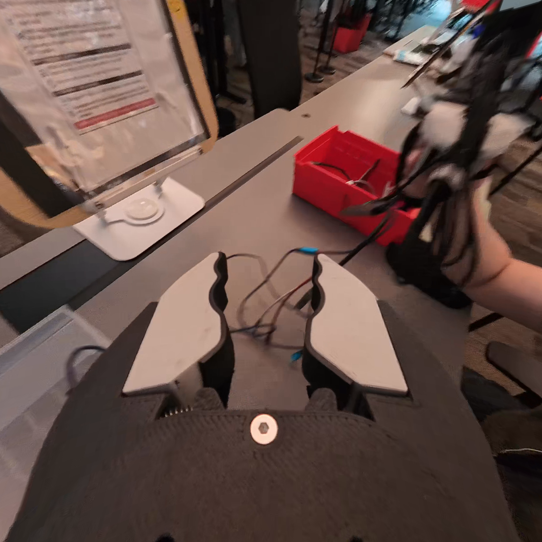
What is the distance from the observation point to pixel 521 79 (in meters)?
1.803

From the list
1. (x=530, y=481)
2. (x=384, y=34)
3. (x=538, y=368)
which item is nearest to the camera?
(x=530, y=481)

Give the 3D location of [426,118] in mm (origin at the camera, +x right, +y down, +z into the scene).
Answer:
(137, -134, 200)

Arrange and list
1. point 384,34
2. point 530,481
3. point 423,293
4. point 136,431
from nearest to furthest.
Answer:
1. point 136,431
2. point 530,481
3. point 423,293
4. point 384,34

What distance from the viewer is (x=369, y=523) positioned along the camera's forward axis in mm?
38

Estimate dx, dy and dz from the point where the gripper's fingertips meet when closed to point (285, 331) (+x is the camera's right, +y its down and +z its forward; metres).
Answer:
(0.026, 0.113, 0.247)

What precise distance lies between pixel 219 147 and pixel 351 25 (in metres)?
4.564

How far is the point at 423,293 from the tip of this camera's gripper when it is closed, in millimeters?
458

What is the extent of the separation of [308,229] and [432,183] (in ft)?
1.180

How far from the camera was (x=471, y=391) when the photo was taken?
502 millimetres

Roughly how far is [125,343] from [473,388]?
0.702 m

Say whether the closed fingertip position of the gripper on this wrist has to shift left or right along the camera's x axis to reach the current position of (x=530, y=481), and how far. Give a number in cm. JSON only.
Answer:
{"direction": "right", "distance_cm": 35.8}

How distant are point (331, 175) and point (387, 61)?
5.145 feet

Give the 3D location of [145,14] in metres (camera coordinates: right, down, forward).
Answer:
(-0.163, -0.333, 0.295)

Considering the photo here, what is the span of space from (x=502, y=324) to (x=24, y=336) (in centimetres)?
190.2

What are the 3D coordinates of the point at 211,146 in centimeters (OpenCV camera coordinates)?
(-11.3, -23.7, 43.3)

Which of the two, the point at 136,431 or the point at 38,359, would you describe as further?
the point at 38,359

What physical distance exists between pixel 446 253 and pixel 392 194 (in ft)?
0.339

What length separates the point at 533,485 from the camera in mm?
309

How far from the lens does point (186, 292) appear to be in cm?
9.6

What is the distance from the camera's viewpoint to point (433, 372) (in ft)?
0.213

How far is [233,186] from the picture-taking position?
575 millimetres

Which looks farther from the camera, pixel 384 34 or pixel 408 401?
pixel 384 34

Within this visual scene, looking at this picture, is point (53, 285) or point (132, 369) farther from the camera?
point (53, 285)

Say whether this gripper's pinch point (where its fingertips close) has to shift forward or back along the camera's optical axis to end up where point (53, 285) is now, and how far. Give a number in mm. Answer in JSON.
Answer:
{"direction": "forward", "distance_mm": 238}

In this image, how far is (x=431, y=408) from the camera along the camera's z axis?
0.057 metres

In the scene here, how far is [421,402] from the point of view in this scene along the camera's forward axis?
58 millimetres
